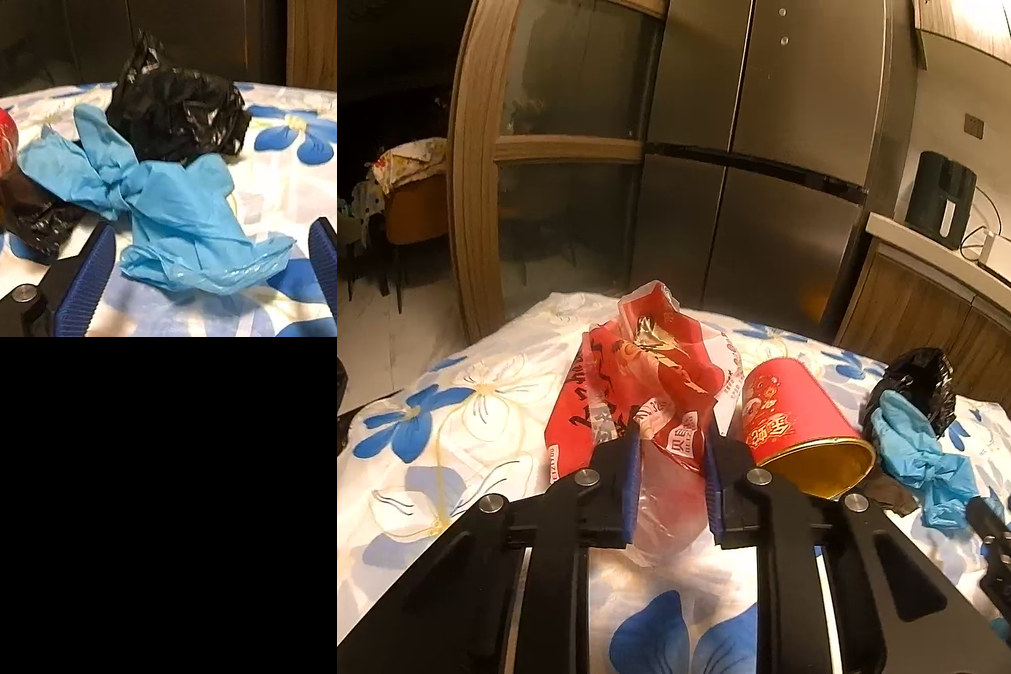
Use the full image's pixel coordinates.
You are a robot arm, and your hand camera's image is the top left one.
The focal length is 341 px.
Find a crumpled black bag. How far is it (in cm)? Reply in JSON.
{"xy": [178, 115], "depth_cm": 19.1}
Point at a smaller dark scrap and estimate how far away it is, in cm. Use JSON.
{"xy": [37, 216], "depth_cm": 16.1}
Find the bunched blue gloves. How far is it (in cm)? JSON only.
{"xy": [172, 198], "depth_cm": 14.3}
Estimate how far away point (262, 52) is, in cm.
74.2
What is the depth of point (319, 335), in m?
0.117
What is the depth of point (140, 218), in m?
0.156
